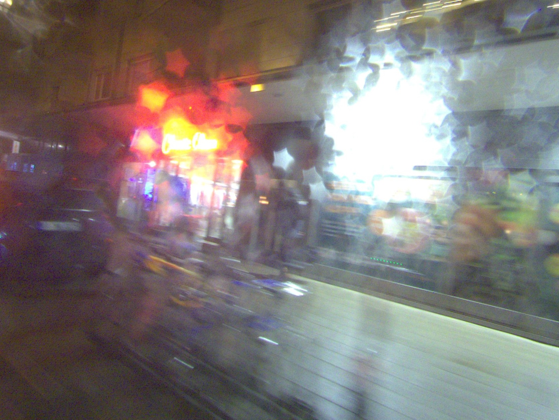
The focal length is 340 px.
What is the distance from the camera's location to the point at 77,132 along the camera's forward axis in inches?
634

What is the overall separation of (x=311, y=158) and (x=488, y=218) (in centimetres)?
377

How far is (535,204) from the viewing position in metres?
5.03

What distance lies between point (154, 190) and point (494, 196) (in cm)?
1006

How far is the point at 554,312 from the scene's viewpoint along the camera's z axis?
4.74 metres

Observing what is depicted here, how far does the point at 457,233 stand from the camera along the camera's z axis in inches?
223

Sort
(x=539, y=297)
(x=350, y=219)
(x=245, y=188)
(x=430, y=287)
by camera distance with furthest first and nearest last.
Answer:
(x=245, y=188) > (x=350, y=219) > (x=430, y=287) > (x=539, y=297)

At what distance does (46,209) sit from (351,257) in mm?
5124

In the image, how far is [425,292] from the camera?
5.87 metres

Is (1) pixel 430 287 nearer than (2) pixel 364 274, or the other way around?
(1) pixel 430 287

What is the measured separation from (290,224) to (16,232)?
4086 mm

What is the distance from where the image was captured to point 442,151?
595cm

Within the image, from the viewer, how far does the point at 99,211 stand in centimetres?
547

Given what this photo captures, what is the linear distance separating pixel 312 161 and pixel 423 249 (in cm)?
304

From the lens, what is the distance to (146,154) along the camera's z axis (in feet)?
40.5

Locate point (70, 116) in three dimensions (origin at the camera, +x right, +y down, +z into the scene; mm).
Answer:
(-7038, -3050, 12263)

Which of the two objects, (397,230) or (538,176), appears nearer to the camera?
(538,176)

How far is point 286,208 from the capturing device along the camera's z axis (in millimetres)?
6685

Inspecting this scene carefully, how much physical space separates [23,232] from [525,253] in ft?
23.4

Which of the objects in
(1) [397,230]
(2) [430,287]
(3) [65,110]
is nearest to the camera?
(2) [430,287]

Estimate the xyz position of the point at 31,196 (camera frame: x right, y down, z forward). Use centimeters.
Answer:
(-328, -16, 481)

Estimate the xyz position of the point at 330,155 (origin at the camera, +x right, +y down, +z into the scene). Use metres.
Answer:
(1.11, -1.12, 7.43)

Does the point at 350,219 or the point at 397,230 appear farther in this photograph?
the point at 350,219
